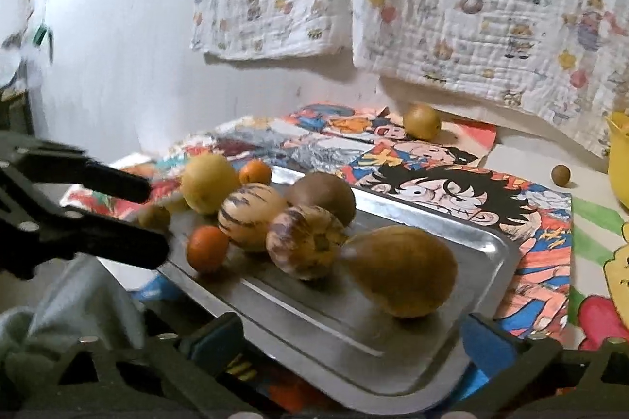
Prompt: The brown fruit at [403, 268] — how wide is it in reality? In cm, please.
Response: Around 5.1 centimetres across.

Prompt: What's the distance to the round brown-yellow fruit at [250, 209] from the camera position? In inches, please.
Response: Roughly 9.8 inches.

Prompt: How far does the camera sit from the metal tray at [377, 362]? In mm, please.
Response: Around 184 millimetres.

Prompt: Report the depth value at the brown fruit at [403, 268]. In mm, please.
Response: It's roughly 187 millimetres from the lens.

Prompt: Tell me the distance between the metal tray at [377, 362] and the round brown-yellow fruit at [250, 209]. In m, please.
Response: 0.138 metres

